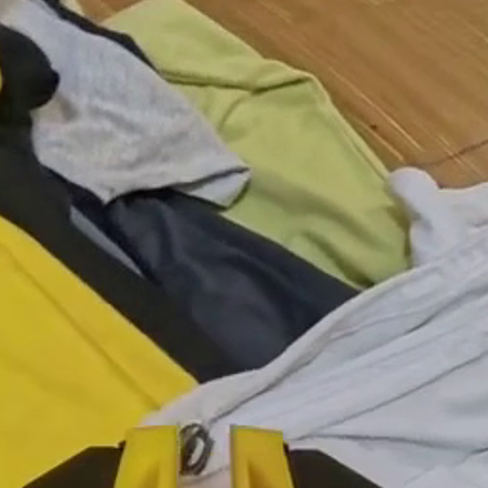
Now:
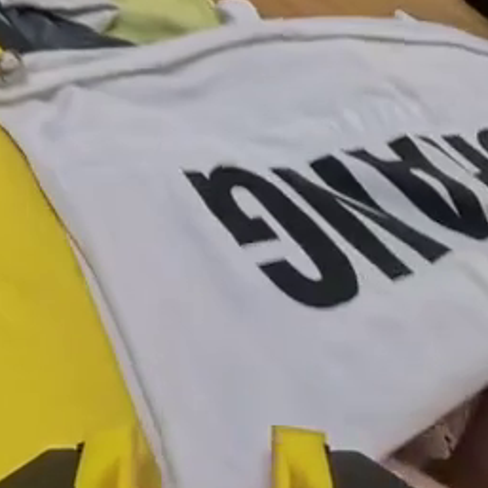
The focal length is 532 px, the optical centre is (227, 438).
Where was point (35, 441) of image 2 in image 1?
out of view
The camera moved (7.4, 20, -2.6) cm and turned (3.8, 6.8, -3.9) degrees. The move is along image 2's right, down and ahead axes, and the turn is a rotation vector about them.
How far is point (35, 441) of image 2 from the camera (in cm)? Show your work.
In image 1: out of view, so can't triangulate
Estimated depth ≈ 21.2 cm
